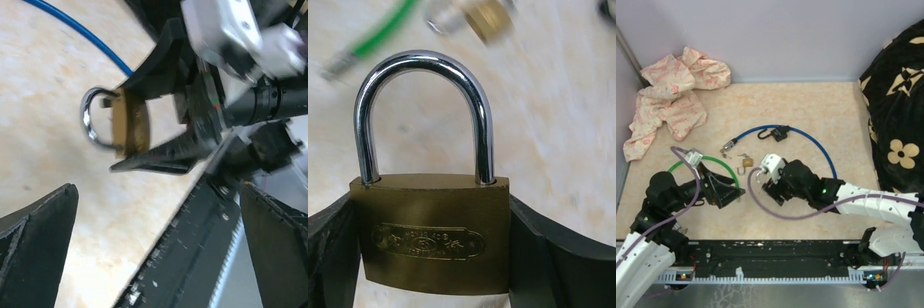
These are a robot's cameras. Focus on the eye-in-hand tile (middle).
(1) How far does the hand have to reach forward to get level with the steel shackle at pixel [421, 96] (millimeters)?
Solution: 122 millimeters along the approach axis.
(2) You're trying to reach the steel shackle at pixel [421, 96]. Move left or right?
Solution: Should be left.
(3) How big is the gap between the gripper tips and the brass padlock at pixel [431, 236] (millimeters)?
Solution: Something like 40 millimeters.
